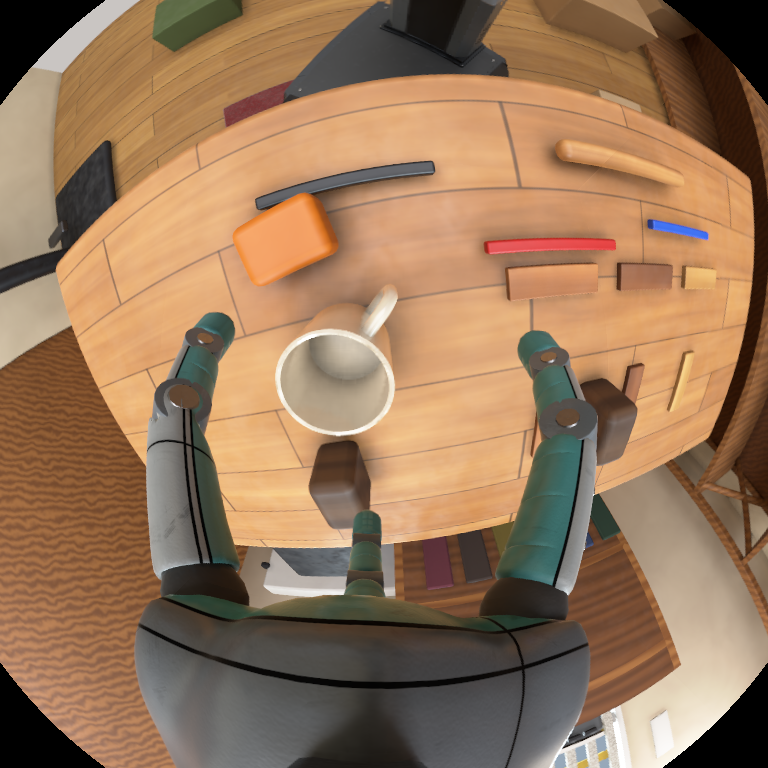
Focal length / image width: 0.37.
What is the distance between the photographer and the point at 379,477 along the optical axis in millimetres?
392

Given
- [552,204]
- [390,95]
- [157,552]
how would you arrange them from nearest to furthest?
[157,552]
[390,95]
[552,204]

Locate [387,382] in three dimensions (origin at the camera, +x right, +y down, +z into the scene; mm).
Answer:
(3, -1, 234)

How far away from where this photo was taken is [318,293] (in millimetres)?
270

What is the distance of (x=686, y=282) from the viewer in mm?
228

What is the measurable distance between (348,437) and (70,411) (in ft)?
4.775

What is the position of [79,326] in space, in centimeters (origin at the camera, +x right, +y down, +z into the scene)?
(-49.5, -9.3, 26.6)

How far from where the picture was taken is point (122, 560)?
636 millimetres

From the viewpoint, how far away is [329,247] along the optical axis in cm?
20.8

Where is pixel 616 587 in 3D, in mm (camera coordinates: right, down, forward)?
(748, 655, 530)

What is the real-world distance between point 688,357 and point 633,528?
1583 mm

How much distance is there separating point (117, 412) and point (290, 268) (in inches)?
17.18

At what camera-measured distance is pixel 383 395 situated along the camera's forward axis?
0.777ft

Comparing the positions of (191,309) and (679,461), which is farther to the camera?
(679,461)

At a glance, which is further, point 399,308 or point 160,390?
point 399,308

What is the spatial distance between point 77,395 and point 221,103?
142.4 cm

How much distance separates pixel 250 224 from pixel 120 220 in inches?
9.22

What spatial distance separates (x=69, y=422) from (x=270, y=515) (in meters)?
1.249

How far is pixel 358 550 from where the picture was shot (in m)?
0.136

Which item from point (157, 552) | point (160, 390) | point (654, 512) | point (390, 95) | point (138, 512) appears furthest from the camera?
point (654, 512)

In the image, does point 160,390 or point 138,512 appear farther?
point 138,512

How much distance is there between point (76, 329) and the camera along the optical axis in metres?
0.268

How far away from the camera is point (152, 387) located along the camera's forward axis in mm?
321
